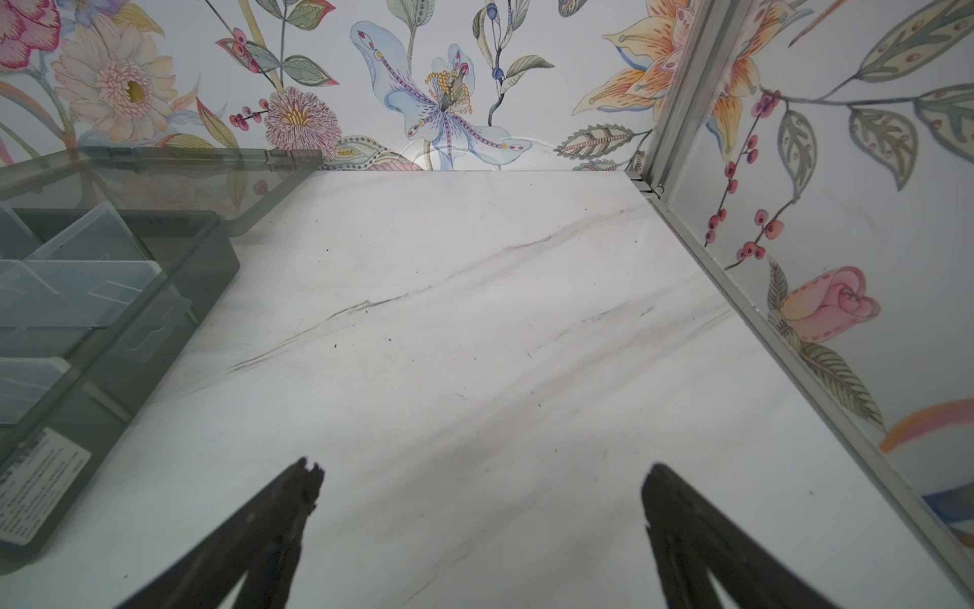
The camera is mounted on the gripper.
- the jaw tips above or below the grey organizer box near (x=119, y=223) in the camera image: below
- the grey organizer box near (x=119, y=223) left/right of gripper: left
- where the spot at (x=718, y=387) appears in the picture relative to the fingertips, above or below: above
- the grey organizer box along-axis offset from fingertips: 0.180m
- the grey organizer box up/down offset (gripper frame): up 0.015m
